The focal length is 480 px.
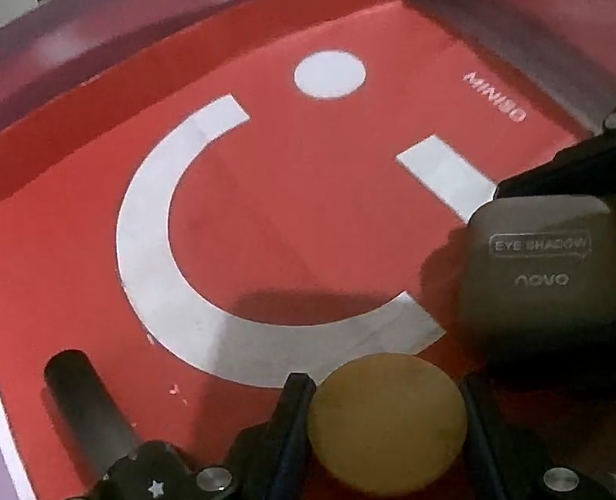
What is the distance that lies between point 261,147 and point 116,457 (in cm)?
12.5

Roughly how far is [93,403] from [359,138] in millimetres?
136

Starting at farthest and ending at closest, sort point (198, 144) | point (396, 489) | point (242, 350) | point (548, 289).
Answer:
point (198, 144)
point (242, 350)
point (548, 289)
point (396, 489)

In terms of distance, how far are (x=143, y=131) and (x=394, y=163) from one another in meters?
0.107

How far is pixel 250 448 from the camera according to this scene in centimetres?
9.0

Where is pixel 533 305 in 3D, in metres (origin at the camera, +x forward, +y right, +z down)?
(0.114, 0.058, 0.014)

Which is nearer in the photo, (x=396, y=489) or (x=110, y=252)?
(x=396, y=489)

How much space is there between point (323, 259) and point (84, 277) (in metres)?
0.086

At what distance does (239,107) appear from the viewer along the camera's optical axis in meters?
0.199

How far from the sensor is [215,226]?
167 mm

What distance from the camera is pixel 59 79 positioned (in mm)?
173

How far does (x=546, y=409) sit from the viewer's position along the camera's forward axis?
12.1cm

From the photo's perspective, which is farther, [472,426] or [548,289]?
[548,289]

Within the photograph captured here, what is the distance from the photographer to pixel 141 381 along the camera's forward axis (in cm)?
13.7

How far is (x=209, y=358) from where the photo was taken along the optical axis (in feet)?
0.459

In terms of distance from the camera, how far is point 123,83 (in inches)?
7.32

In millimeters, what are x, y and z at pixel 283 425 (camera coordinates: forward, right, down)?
(96, -6, 37)

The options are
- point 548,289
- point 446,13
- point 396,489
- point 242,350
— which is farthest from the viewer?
point 446,13

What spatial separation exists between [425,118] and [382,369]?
12.0cm

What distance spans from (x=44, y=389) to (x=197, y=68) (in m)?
0.148

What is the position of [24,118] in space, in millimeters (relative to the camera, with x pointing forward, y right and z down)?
(168, -119, -54)

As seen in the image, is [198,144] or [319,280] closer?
[319,280]

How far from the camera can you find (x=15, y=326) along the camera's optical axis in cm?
15.0
